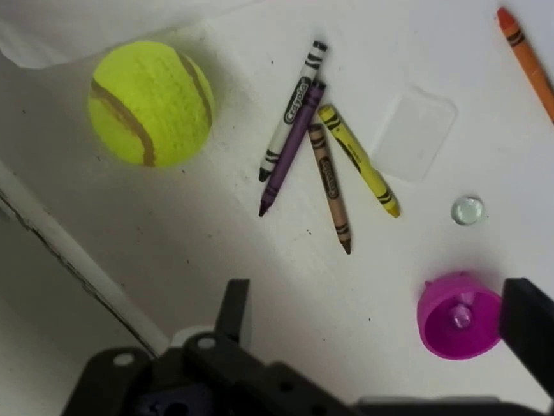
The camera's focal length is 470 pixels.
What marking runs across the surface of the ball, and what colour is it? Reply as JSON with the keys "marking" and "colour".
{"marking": "curved seam lines", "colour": "brown"}

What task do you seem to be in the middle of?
Possibly picking up or sorting small objects

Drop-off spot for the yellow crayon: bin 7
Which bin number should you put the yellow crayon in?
Bin 7

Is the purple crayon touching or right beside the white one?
Yes

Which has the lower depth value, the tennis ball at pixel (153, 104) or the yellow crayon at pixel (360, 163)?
the tennis ball

